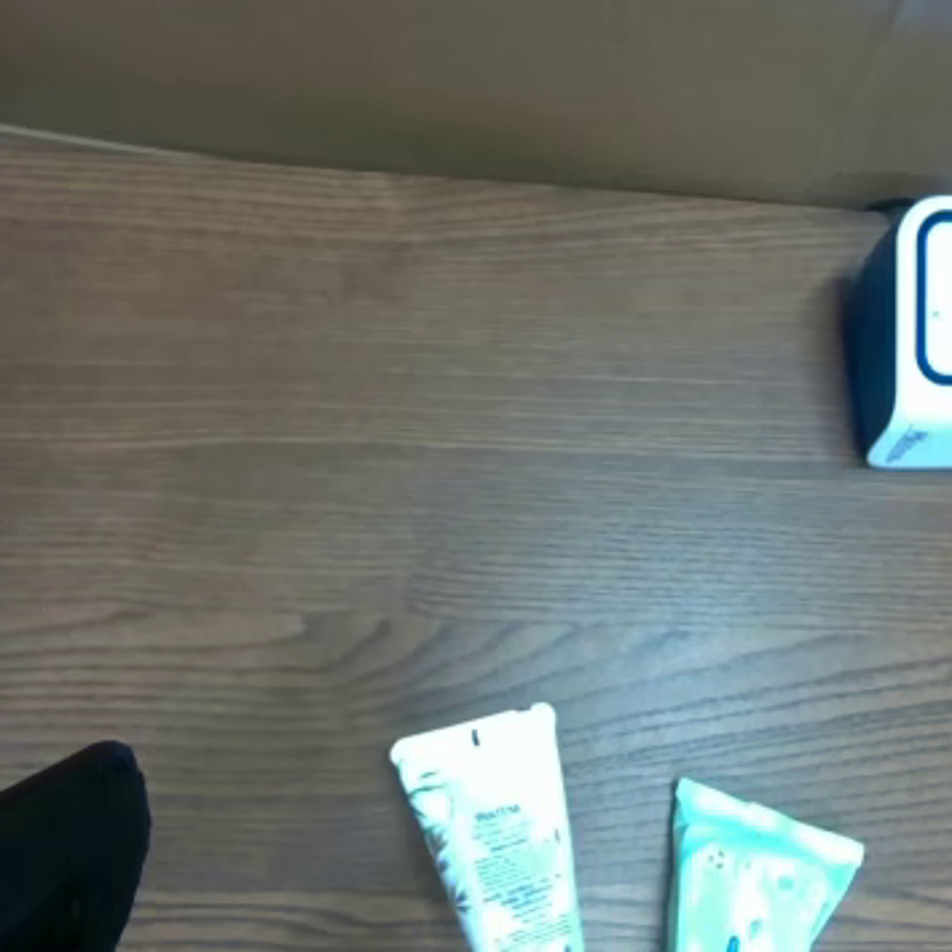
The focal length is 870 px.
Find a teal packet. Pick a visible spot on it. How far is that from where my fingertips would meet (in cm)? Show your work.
Where the fingertips would meet: at (578, 793), depth: about 9.5 cm
Teal packet: at (765, 870), depth: about 38.7 cm
Forward = object depth - fingertip depth = 38.7 - 9.5 = 29.2 cm
Right of the fingertips: about 8.1 cm
Down from the fingertips: about 13.8 cm
Straight-line distance = sqrt(forward^2 + right^2 + down^2) = sqrt(29.2^2 + 8.1^2 + 13.8^2) = 33.3 cm
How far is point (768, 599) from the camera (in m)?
0.450
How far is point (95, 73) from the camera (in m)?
0.450
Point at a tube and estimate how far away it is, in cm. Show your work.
Pixel: (481, 768)
Edges: (430, 851), (568, 833)
Size in the image = sqrt((568 - 430)^2 + (851 - 833)^2) = 139 px
Real size: about 6.0 cm
Depth = focal length * real size / size in the image = 870 * 6.0 / 139 = 37.6 cm
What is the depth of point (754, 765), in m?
0.424
